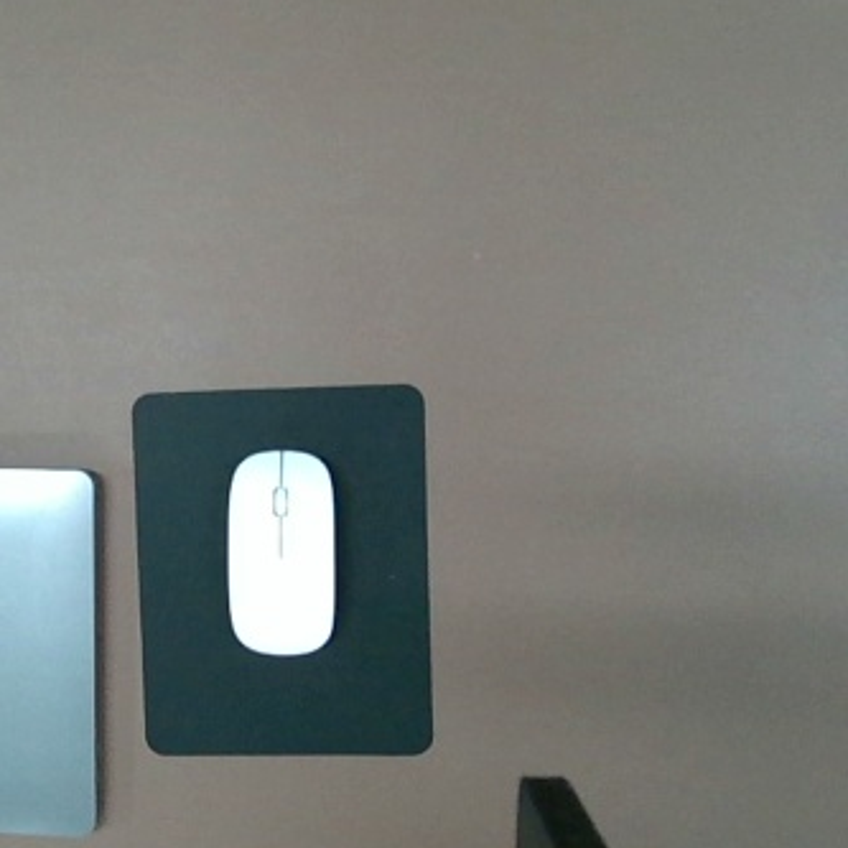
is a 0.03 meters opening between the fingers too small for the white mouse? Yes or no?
Yes
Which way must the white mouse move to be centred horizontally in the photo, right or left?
right
